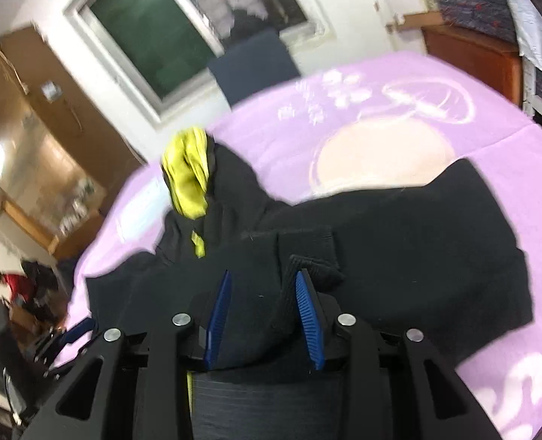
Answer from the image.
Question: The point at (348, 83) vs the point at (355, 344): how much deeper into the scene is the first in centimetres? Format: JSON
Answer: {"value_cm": 29.5}

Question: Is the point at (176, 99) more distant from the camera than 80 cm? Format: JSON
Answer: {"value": true}

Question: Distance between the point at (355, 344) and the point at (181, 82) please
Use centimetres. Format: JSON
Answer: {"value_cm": 150.1}

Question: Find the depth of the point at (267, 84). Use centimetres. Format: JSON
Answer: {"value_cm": 98.5}

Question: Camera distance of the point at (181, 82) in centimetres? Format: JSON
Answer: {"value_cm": 114.8}

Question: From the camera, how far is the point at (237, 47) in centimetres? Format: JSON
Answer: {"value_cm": 88.6}

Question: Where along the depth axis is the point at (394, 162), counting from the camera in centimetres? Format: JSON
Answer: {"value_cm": 20.5}

